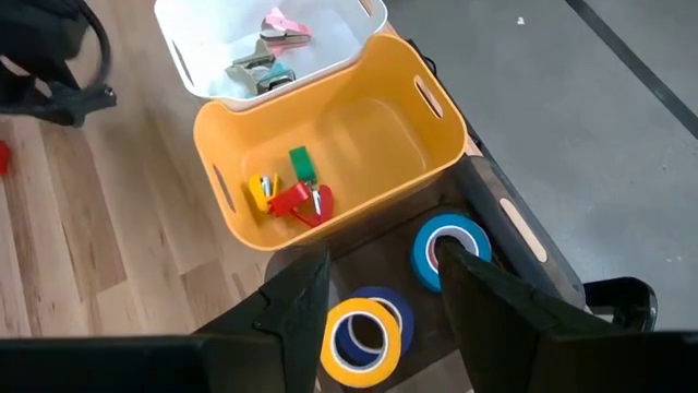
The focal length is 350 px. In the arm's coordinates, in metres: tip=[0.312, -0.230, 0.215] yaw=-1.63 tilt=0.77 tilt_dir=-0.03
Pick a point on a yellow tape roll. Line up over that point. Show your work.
Yellow tape roll: pixel (352, 376)
Where the gripper would land: (375, 309)
Gap right in the picture ≈ -0.016 m
Gap up in the picture ≈ -0.045 m
Picture right, in the arm's axes = (cos(yaw), sin(yaw)) = (cos(-1.63), sin(-1.63)) = (-0.059, -0.998)
Picture up, in the arm's axes = (-sin(yaw), cos(yaw)) = (0.998, -0.059)
Move = gap right × picture right + gap up × picture up = -0.016 × (-0.059, -0.998) + (-0.045) × (0.998, -0.059) = (-0.044, 0.019) m
New position = tip + move = (0.312, -0.230) + (-0.044, 0.019) = (0.268, -0.211) m
Length of the move = √((-0.044)² + 0.019²) = 0.048 m
Lined up to begin with (within 0.02 m)? 0.048 ≥ 0.02, so no
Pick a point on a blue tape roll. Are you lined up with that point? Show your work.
Blue tape roll: pixel (454, 225)
Where the gripper would land: (375, 309)
Gap right in the picture ≈ 0.064 m
Gap up in the picture ≈ 0.065 m
Picture right, in the arm's axes = (cos(yaw), sin(yaw)) = (cos(-1.63), sin(-1.63)) = (-0.059, -0.998)
Picture up, in the arm's axes = (-sin(yaw), cos(yaw)) = (0.998, -0.059)
Move = gap right × picture right + gap up × picture up = 0.064 × (-0.059, -0.998) + 0.065 × (0.998, -0.059) = (0.061, -0.068) m
New position = tip + move = (0.312, -0.230) + (0.061, -0.068) = (0.373, -0.298) m
Length of the move = √(0.061² + (-0.068)²) = 0.091 m
Lined up (within 0.02 m)? 0.091 ≥ 0.02, so no
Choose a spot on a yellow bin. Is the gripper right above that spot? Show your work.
Yellow bin: pixel (374, 119)
Where the gripper would land: (375, 309)
Gap right in the picture ≈ 0.003 m
Gap up in the picture ≈ 0.197 m
Picture right, in the arm's axes = (cos(yaw), sin(yaw)) = (cos(-1.63), sin(-1.63)) = (-0.059, -0.998)
Picture up, in the arm's axes = (-sin(yaw), cos(yaw)) = (0.998, -0.059)
Move = gap right × picture right + gap up × picture up = 0.003 × (-0.059, -0.998) + 0.197 × (0.998, -0.059) = (0.196, -0.015) m
New position = tip + move = (0.312, -0.230) + (0.196, -0.015) = (0.508, -0.245) m
Length of the move = √(0.196² + (-0.015)²) = 0.197 m
Lined up (within 0.02 m)? 0.197 ≥ 0.02, so no
